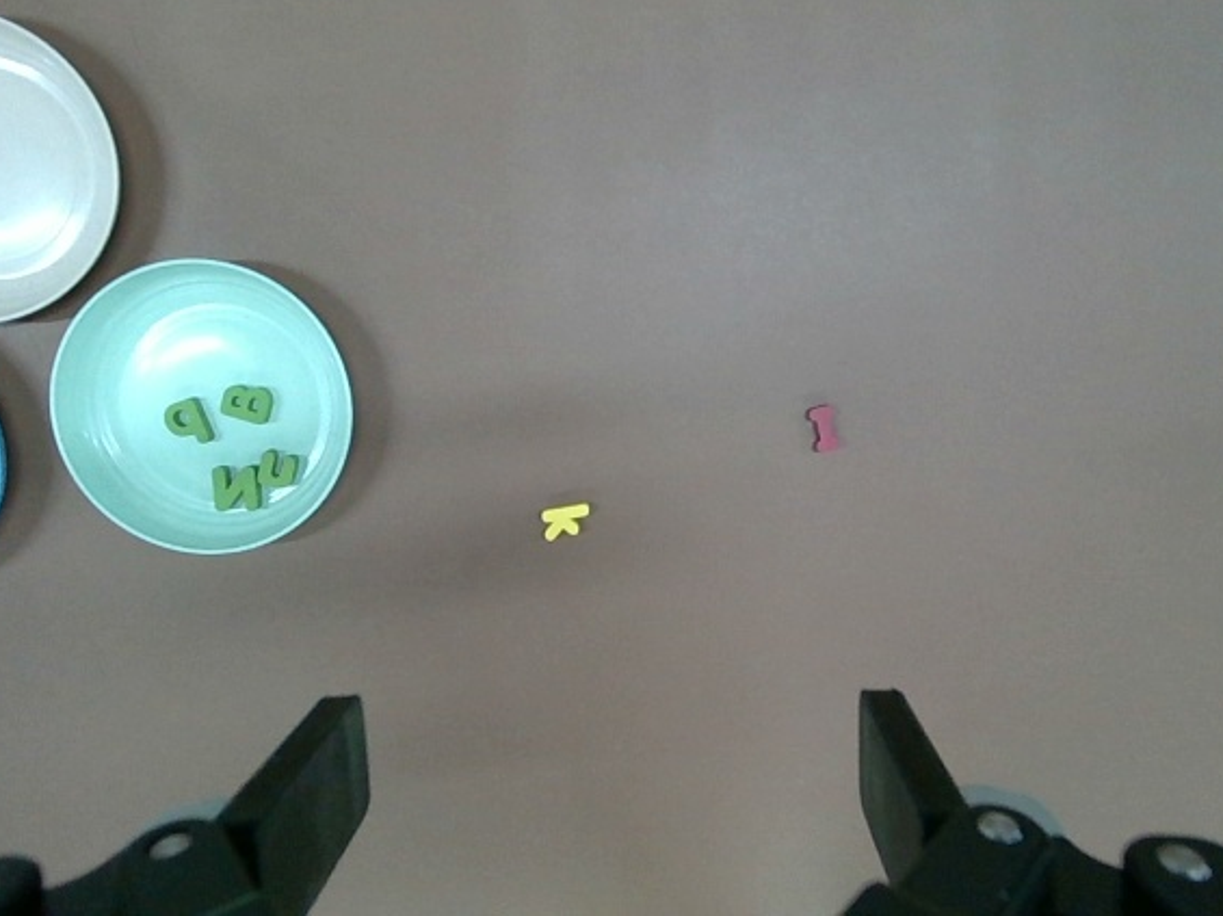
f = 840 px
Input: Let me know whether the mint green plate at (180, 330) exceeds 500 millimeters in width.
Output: no
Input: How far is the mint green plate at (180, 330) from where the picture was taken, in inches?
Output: 22.2 inches
